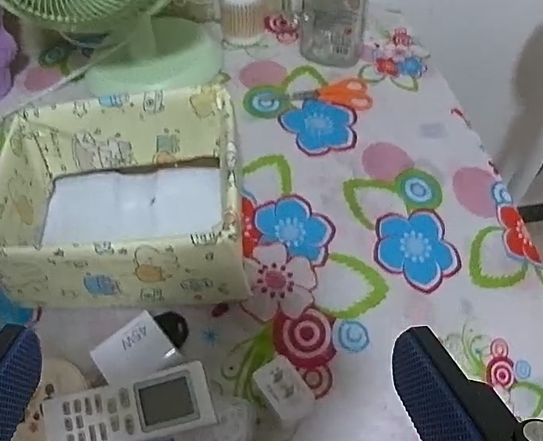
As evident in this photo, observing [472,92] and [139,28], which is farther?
[472,92]

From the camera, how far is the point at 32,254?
0.301 meters

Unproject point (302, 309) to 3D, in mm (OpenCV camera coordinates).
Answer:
(26, 72, 387)

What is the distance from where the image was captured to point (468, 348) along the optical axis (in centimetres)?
36.4

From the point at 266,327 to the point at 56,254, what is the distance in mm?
172

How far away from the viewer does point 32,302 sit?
365 millimetres

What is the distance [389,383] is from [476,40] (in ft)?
2.105

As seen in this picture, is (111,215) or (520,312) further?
(111,215)

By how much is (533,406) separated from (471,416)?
32.9 centimetres

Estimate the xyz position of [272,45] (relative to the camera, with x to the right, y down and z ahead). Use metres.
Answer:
(0.004, -0.227, 0.598)

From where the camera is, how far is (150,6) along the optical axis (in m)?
0.419

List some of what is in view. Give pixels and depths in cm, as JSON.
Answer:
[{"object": "remote", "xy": [132, 409], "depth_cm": 29.1}, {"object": "white charger", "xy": [139, 340], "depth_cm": 33.7}]

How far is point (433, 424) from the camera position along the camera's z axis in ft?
0.303

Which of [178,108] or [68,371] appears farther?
[178,108]

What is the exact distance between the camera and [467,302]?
1.273ft

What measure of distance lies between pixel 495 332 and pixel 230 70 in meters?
0.415

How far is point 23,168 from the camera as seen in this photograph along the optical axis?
1.260 feet

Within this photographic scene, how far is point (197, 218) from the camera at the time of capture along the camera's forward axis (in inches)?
16.94
